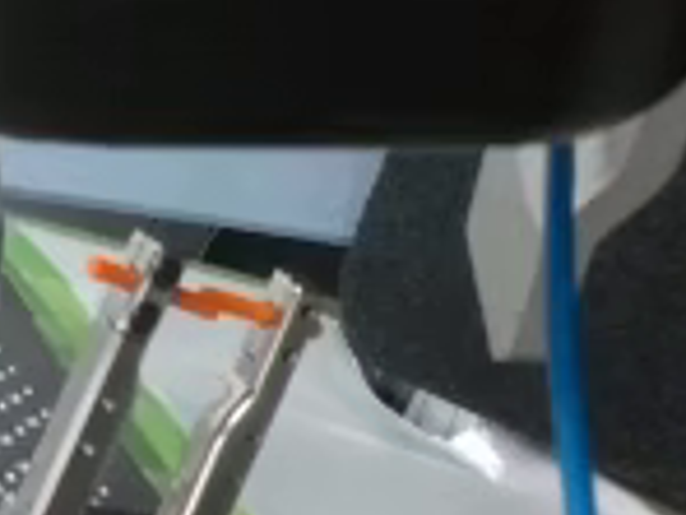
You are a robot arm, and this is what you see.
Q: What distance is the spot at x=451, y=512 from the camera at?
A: Its depth is about 72.4 centimeters.
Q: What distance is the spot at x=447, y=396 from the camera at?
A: Its depth is about 91.8 centimeters.
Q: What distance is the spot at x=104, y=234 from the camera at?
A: Its depth is about 91.8 centimeters.
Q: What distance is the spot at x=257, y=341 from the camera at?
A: Its depth is about 20.2 centimeters.
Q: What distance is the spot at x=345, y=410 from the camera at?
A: Its depth is about 83.1 centimeters.
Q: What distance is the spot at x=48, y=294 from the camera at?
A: Its depth is about 72.1 centimeters.
